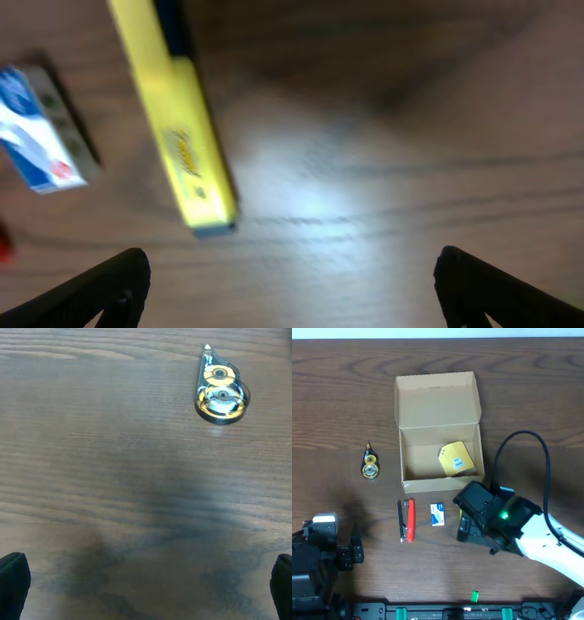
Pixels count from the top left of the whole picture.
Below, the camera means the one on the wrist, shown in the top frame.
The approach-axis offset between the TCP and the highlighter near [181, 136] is 5 cm.
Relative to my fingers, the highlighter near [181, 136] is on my left.
